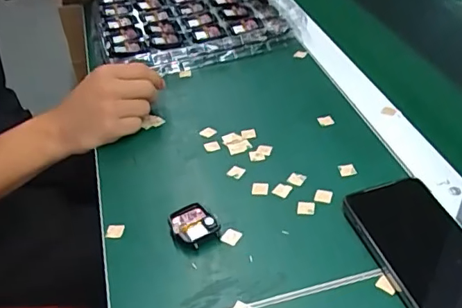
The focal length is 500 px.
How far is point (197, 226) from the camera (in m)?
0.451
